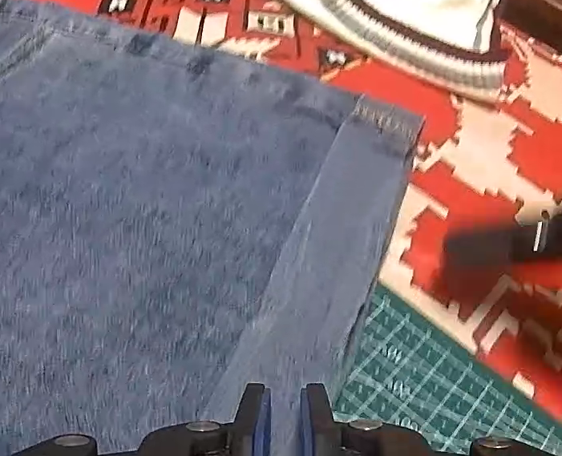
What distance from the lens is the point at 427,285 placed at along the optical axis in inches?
8.60

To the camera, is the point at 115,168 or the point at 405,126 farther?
the point at 405,126

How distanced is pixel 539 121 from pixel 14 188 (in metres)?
0.28

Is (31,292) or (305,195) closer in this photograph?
(31,292)

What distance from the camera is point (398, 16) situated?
334 millimetres

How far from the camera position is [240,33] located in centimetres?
32.6

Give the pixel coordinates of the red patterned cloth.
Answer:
(535, 215)

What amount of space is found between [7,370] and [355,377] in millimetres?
107

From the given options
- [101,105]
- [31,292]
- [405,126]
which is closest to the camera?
[31,292]

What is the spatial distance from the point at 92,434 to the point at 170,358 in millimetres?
33

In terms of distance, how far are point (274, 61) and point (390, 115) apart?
0.232 feet

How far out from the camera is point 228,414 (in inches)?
6.35

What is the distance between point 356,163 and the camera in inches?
9.92

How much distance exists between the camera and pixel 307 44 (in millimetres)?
330

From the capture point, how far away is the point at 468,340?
0.20 metres

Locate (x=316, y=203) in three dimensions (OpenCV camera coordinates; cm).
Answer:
(1.4, -1.0, 23.0)

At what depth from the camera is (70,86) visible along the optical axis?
252 millimetres

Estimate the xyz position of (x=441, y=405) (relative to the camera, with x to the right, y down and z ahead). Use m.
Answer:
(0.052, 0.057, 0.183)
